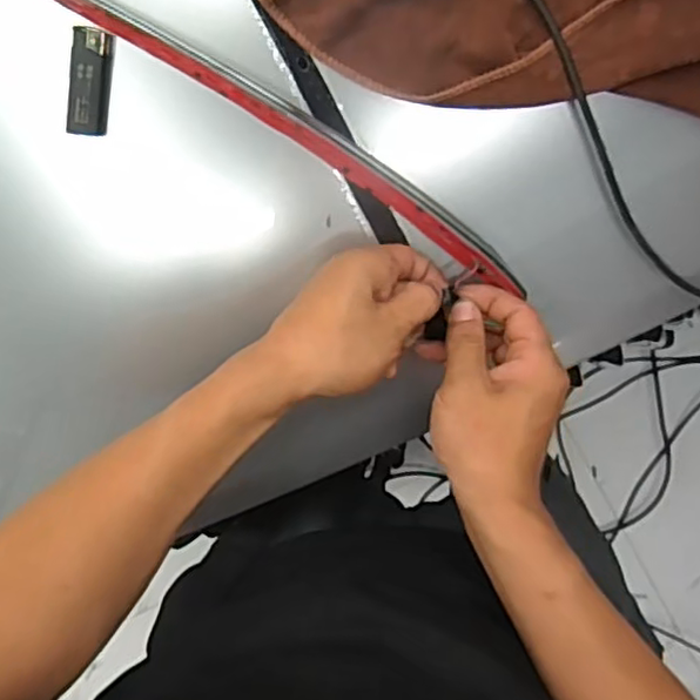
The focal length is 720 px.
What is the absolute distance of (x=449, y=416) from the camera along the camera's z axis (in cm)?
43.6

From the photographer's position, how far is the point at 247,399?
40.2 centimetres

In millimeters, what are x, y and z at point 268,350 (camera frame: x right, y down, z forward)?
(-48, -1, 415)

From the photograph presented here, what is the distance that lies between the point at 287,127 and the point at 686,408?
1.21 meters

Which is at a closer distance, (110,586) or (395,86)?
(110,586)

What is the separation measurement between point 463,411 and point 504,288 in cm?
9.2

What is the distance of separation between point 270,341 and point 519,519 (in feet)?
0.55

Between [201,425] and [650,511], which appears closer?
[201,425]

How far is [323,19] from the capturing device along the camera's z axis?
426 mm

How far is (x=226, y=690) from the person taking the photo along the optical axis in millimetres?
365

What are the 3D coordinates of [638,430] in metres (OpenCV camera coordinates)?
(0.541, 0.144, 1.435)

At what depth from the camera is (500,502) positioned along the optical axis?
1.363 ft

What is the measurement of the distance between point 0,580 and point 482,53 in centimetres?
39.6

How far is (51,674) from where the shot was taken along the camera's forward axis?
36.5 cm

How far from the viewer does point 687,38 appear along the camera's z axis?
45.5cm

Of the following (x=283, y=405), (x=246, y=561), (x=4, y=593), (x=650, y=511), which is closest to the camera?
(x=4, y=593)

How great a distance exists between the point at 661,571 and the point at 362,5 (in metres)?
1.35

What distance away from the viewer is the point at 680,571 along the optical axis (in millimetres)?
1473

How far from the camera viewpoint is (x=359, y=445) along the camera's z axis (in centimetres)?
56.3

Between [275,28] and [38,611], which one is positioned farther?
[275,28]

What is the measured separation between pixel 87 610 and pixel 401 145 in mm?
687

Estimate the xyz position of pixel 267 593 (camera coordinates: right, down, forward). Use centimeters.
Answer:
(-5.3, 15.0, 46.5)

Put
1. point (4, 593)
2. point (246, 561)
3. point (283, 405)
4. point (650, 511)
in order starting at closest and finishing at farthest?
point (4, 593), point (283, 405), point (246, 561), point (650, 511)
